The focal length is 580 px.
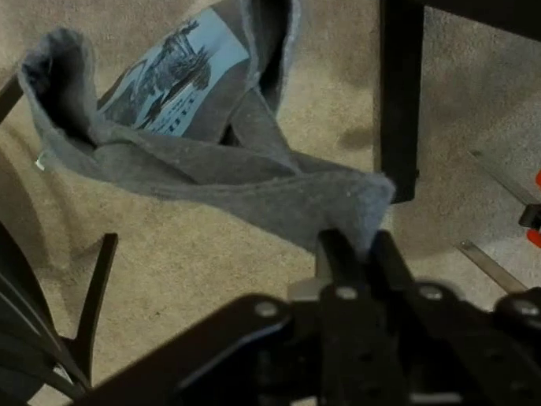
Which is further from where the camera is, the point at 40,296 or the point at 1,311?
the point at 40,296

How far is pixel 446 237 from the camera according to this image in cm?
148.4

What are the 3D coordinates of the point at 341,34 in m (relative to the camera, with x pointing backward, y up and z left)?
(-1.183, 0.341, -0.143)

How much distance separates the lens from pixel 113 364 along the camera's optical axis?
1429 mm

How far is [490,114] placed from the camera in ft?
4.414

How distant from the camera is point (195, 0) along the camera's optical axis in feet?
3.572

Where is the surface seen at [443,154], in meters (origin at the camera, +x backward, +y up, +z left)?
(-1.367, 0.114, -0.405)

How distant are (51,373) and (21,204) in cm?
78.8

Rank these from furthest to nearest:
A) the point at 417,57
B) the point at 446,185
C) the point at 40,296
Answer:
the point at 446,185 > the point at 417,57 > the point at 40,296

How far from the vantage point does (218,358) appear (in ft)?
0.339

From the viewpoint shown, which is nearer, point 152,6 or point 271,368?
point 271,368

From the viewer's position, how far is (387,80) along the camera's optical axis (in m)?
1.179

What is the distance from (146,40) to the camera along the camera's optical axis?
1.100m

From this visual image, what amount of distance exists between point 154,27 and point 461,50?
647 millimetres

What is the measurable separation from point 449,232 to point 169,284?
714mm

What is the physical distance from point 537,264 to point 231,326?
165.5 centimetres

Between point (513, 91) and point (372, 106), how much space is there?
338 mm

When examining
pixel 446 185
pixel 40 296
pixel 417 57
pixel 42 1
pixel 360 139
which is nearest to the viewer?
pixel 40 296

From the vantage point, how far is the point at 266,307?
0.394 feet

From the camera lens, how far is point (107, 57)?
1.097 metres

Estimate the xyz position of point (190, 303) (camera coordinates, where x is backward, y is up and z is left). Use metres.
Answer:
(-1.400, -0.247, 0.197)

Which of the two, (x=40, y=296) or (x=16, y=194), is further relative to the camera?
(x=16, y=194)

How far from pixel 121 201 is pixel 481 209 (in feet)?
2.894
